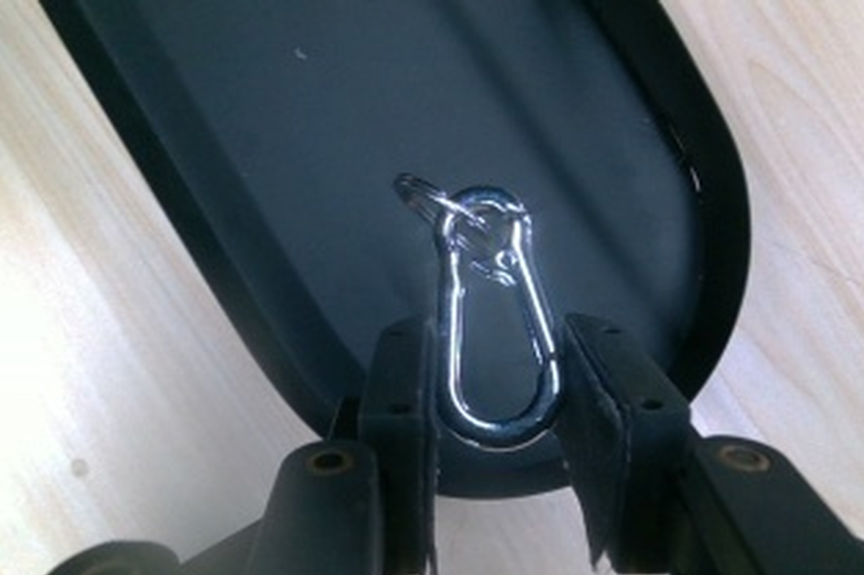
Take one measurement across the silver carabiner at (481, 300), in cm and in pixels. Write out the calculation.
Actual size ~ 4.8 cm
Edge pixels: (461, 194), (511, 450)
Size in pixels = sqrt((511 - 461)**2 + (450 - 194)**2) = 261 px
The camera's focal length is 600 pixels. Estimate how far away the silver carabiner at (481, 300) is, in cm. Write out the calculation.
Depth = focal length * actual size / size in pixels = 600 * 4.8 / 261 = 11.0 cm
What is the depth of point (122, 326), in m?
0.204
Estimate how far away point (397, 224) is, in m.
0.203
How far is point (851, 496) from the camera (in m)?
0.207
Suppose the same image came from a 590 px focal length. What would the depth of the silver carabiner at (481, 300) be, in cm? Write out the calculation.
Depth = focal length * actual size / size in pixels = 590 * 4.8 / 261 = 10.9 cm
